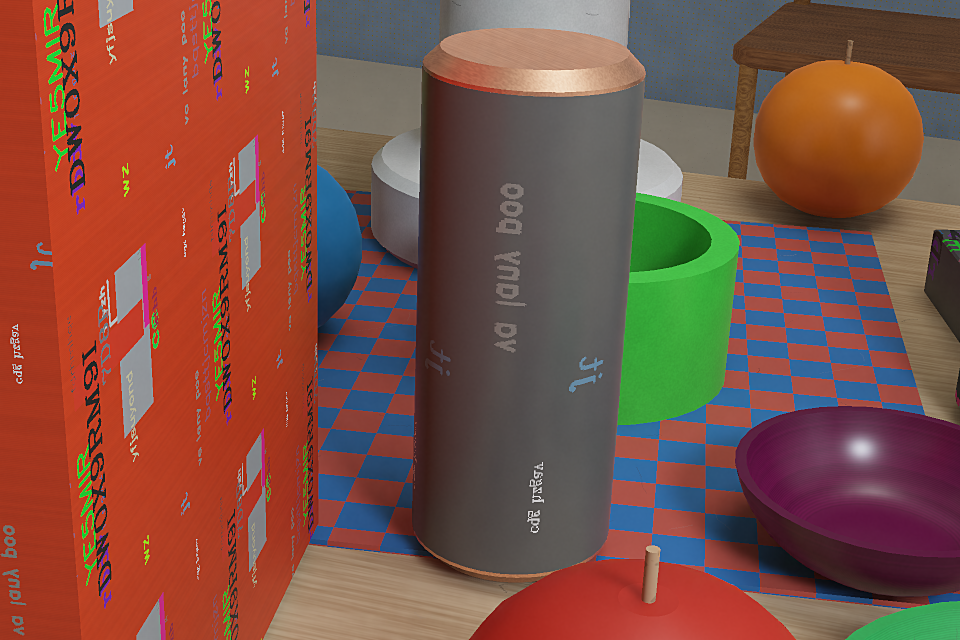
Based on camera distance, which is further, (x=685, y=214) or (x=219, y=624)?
(x=685, y=214)

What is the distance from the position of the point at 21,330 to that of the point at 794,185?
479 millimetres

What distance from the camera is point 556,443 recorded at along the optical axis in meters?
0.37

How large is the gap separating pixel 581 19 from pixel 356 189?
16.6 cm

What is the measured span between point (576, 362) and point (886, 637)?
9.5 centimetres

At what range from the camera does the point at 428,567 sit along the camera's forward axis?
1.306 ft

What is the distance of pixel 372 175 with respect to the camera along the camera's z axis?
2.015 ft

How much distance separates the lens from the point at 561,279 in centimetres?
35.4

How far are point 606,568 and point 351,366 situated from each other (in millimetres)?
243

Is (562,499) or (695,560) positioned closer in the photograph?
(562,499)

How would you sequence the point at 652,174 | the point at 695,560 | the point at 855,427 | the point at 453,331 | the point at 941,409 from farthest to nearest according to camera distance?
the point at 652,174
the point at 941,409
the point at 855,427
the point at 695,560
the point at 453,331

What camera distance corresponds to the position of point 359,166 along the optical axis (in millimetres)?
725

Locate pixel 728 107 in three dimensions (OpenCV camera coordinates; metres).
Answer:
(0.608, -0.520, 3.697)

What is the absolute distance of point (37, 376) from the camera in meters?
0.22

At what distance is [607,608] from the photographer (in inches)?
10.31

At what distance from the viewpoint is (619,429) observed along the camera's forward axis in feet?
1.55

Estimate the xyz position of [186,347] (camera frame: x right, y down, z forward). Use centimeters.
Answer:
(-5.5, 0.5, 28.2)
